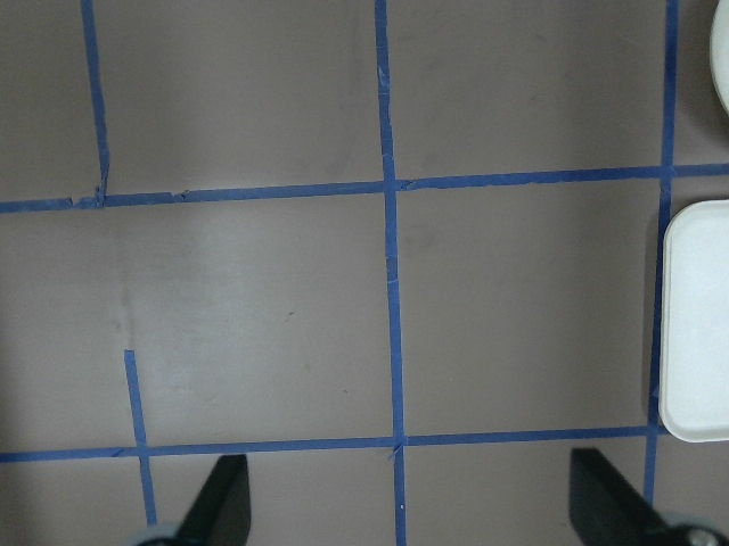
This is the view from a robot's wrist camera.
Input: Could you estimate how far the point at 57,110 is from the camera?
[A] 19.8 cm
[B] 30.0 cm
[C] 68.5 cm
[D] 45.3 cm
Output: D
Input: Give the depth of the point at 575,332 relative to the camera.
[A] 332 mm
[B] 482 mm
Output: B
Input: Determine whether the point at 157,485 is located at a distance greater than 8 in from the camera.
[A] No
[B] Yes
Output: B
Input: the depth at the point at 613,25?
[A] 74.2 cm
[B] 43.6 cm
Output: B
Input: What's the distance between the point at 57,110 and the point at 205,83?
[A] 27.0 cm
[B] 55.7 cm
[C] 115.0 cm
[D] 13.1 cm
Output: D
